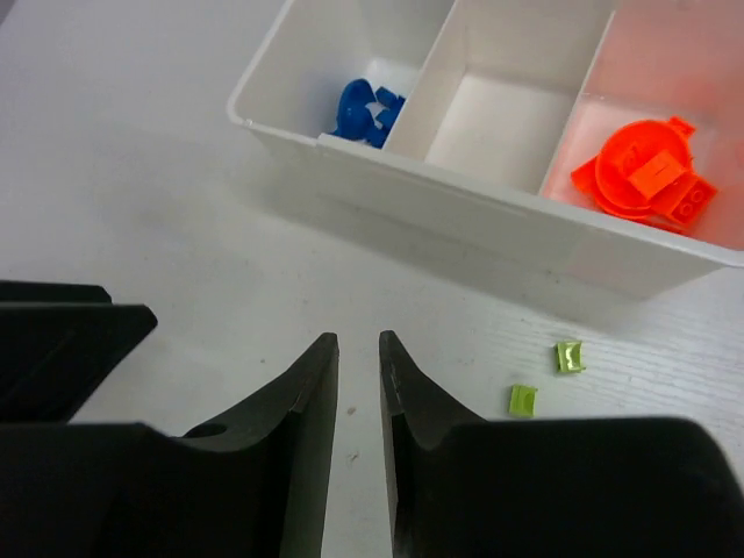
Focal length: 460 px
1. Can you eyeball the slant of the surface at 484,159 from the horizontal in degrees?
about 1°
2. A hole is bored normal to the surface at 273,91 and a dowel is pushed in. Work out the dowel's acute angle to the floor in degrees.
about 6°
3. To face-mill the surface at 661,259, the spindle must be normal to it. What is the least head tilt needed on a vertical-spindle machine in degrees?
about 84°
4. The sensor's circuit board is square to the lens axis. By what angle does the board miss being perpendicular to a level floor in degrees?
about 67°
